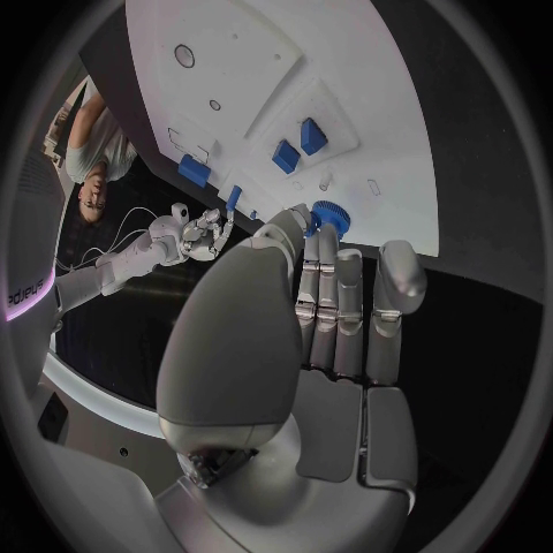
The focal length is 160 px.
Find the distance between the spot at pixel 371,247 and the camera. A rough figure will do.
9 in
Quick one: depth of the spot at pixel 201,137? A rough figure will do.
6 in
Measure how far the spot at pixel 201,137 and the spot at pixel 371,247 are from each other. A rough figure will do.
12 in
Estimate the camera's range to the spot at pixel 206,153. A rough figure will do.
7 in
Which object has the greater depth, the spot at pixel 142,317 or the spot at pixel 217,133?
The spot at pixel 142,317
